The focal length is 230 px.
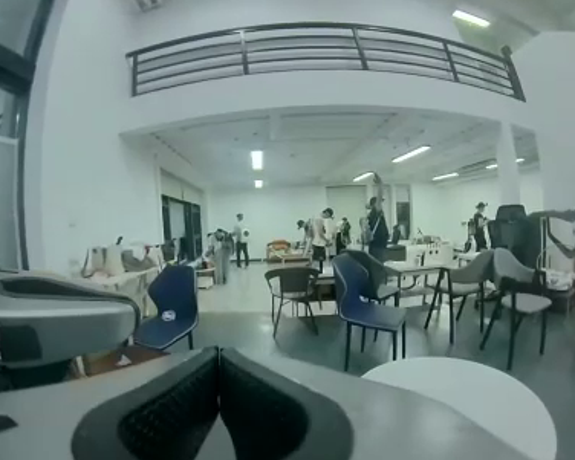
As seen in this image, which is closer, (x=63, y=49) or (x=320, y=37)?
(x=63, y=49)

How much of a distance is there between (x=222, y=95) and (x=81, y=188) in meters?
1.971

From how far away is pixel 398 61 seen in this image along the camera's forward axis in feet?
9.745

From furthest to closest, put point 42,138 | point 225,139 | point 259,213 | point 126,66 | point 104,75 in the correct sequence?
point 259,213 > point 225,139 > point 126,66 > point 104,75 > point 42,138

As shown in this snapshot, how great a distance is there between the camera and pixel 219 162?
16.110 ft

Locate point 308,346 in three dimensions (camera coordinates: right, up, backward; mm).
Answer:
(227, -1061, -2060)

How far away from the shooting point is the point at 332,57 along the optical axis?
2833mm

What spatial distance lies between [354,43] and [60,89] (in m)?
3.709

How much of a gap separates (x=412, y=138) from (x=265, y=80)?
346.4 centimetres

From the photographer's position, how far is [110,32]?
1954 millimetres

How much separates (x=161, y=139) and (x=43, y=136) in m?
2.472

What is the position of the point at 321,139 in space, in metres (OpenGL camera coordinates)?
(0.690, 1.674, -4.321)

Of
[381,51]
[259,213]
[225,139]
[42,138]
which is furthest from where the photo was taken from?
[259,213]

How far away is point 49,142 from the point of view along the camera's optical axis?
1.276 metres

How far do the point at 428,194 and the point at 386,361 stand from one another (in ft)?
19.426

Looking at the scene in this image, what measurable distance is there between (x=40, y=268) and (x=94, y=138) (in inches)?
61.38

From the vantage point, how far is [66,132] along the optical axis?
57.94 inches

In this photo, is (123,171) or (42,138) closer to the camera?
(42,138)

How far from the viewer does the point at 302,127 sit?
12.388ft

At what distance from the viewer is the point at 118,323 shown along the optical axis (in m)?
0.099

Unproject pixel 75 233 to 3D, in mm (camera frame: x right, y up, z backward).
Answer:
(-2021, -26, -1632)

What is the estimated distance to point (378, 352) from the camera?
1916 mm

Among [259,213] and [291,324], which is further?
[259,213]
